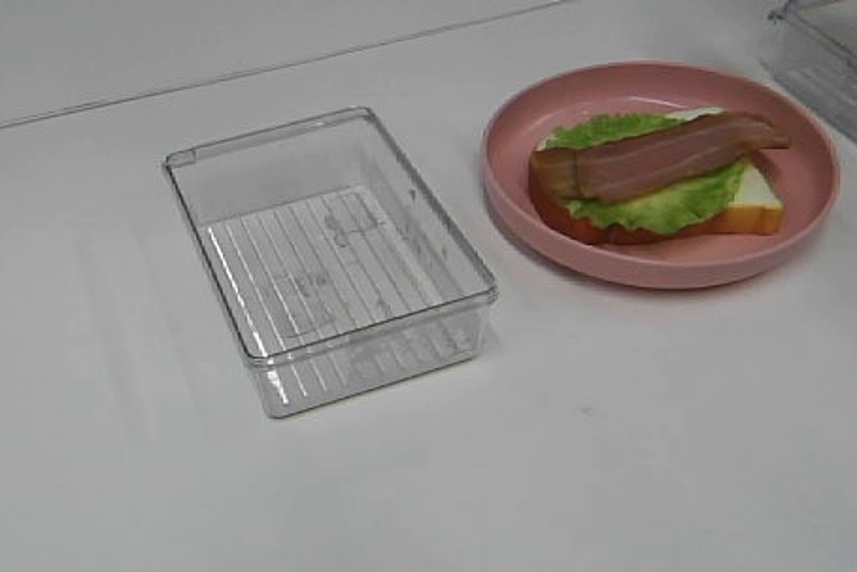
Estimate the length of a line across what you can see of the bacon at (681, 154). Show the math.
True span ≈ 15.1 cm
Edges: (539, 184), (781, 133)
Span in pixels = sqrt((781 - 539)^2 + (184 - 133)^2) = 247 px
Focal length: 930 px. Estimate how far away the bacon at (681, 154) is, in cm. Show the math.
Depth = focal length * true span / span in pixels = 930 * 15.1 / 247 = 56.9 cm
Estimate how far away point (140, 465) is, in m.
0.460
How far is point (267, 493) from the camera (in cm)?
44.5
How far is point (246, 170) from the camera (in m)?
0.573
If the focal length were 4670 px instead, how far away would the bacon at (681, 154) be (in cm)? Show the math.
Depth = focal length * true span / span in pixels = 4670 * 15.1 / 247 = 285.5 cm
